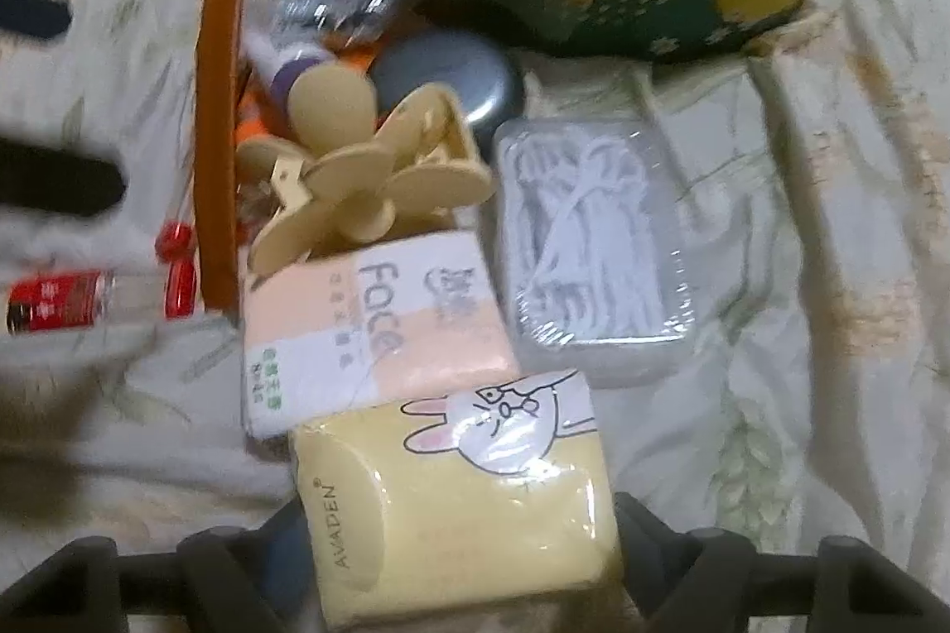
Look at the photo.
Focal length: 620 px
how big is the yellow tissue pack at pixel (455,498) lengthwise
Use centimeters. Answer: 6.2
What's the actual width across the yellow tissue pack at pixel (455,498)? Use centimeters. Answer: 4.4
